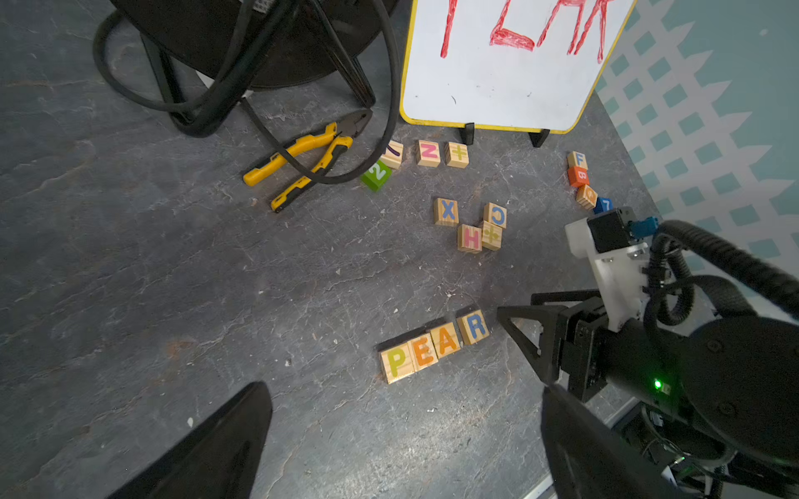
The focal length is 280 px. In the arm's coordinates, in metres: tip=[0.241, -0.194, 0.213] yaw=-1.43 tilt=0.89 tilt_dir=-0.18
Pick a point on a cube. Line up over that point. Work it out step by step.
Cube: pixel (445, 205)
Going straight down, the gripper lands at: (330, 371)
Offset right in the image ≈ 0.130 m
Offset up in the image ≈ 0.184 m
Image right, in the arm's axes = (cos(yaw), sin(yaw)) = (cos(-1.43), sin(-1.43)) = (0.140, -0.990)
Image up, in the arm's axes = (-sin(yaw), cos(yaw)) = (0.990, 0.140)
Move = offset right × image right + offset up × image up = 0.130 × (0.140, -0.990) + 0.184 × (0.990, 0.140) = (0.200, -0.103) m
New position = tip + move = (0.241, -0.194) + (0.200, -0.103) = (0.441, -0.297) m
Distance to move = √(0.200² + (-0.103)²) = 0.225 m
Lined up already (within 0.02 m)? 0.225 ≥ 0.02, so no
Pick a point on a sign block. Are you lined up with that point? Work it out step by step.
Sign block: pixel (495, 213)
Going straight down, the gripper lands at: (330, 371)
Offset right in the image ≈ 0.208 m
Offset up in the image ≈ 0.184 m
Image right, in the arm's axes = (cos(yaw), sin(yaw)) = (cos(-1.43), sin(-1.43)) = (0.140, -0.990)
Image up, in the arm's axes = (-sin(yaw), cos(yaw)) = (0.990, 0.140)
Move = offset right × image right + offset up × image up = 0.208 × (0.140, -0.990) + 0.184 × (0.990, 0.140) = (0.211, -0.180) m
New position = tip + move = (0.241, -0.194) + (0.211, -0.180) = (0.452, -0.374) m
Distance to move = √(0.211² + (-0.180)²) = 0.277 m
Lined up (within 0.02 m)? 0.277 ≥ 0.02, so no
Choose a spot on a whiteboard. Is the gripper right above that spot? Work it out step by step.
Whiteboard: pixel (500, 82)
Going straight down, the gripper lands at: (330, 371)
Offset right in the image ≈ 0.193 m
Offset up in the image ≈ 0.343 m
Image right, in the arm's axes = (cos(yaw), sin(yaw)) = (cos(-1.43), sin(-1.43)) = (0.140, -0.990)
Image up, in the arm's axes = (-sin(yaw), cos(yaw)) = (0.990, 0.140)
Move = offset right × image right + offset up × image up = 0.193 × (0.140, -0.990) + 0.343 × (0.990, 0.140) = (0.367, -0.143) m
New position = tip + move = (0.241, -0.194) + (0.367, -0.143) = (0.608, -0.337) m
Distance to move = √(0.367² + (-0.143)²) = 0.394 m
Lined up (within 0.02 m)? 0.394 ≥ 0.02, so no
